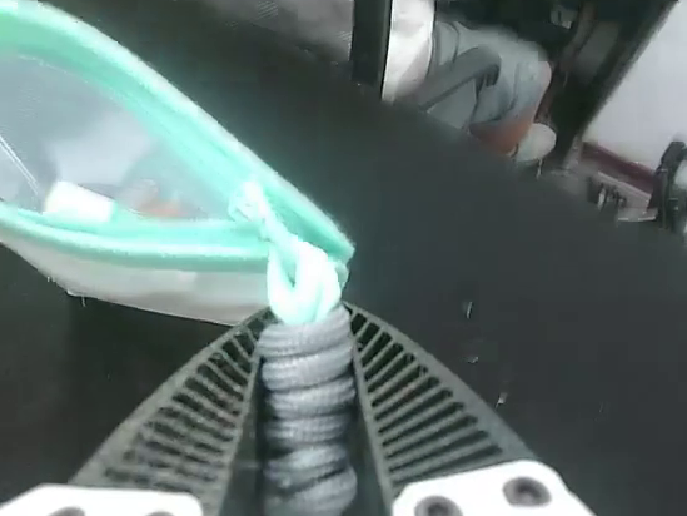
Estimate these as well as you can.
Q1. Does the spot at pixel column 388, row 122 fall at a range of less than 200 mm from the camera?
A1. nope

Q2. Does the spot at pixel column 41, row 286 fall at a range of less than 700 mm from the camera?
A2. yep

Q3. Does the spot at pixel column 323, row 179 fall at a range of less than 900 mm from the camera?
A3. yep

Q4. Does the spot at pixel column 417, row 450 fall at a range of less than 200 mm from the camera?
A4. yep

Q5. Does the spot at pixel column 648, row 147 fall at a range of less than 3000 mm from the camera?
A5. yep

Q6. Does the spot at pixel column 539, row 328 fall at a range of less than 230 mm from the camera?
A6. nope

